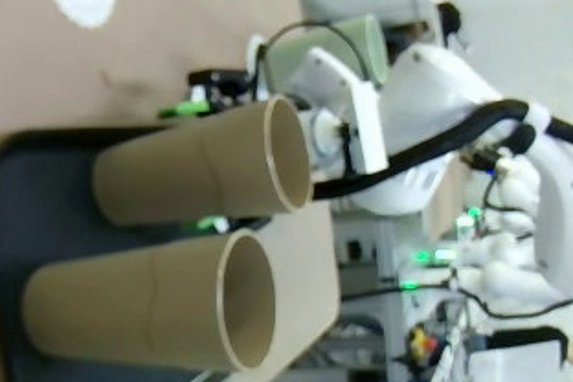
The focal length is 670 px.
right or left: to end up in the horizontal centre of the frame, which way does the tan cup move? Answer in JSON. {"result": "right"}
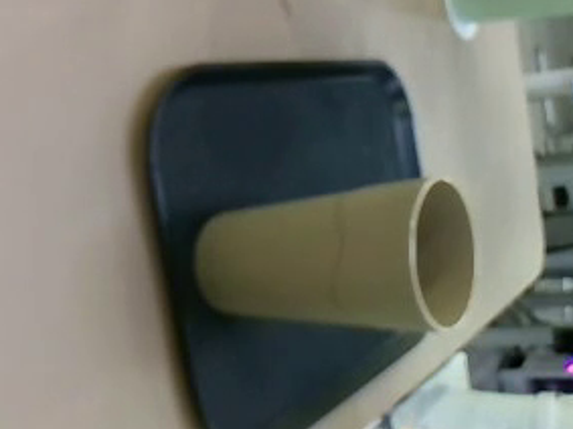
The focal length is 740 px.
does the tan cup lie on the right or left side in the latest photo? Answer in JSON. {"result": "right"}
